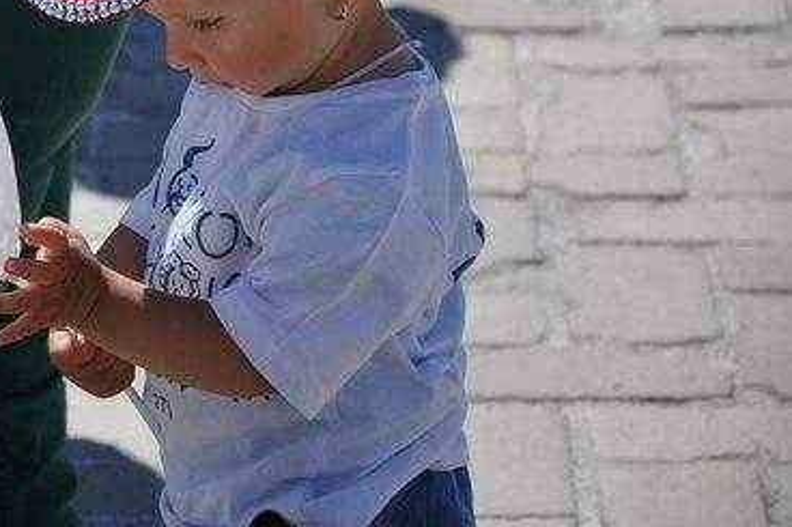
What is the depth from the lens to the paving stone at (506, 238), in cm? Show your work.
Edges: (503, 197), (503, 268)
Real size parallel to the image plane ~ 11.0 cm
Apparent size = 268 - 197 = 71 px
Focal length ~ 3610 px
Distance from the camera = focal length * real size / apparent size = 3610 * 11.0 / 71 = 559.3 cm
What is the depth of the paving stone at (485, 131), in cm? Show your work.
Edges: (457, 128), (521, 129)
Real size parallel to the image plane ~ 10.6 cm
Apparent size = sqrt((521 - 457)**2 + (129 - 128)**2) = 64 px
Distance from the camera = focal length * real size / apparent size = 3610 * 10.6 / 64 = 597.9 cm
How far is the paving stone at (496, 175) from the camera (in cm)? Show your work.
Edges: (468, 171), (526, 171)
Real size parallel to the image plane ~ 9.5 cm
Apparent size = 526 - 468 = 58 px
Distance from the camera = focal length * real size / apparent size = 3610 * 9.5 / 58 = 591.3 cm
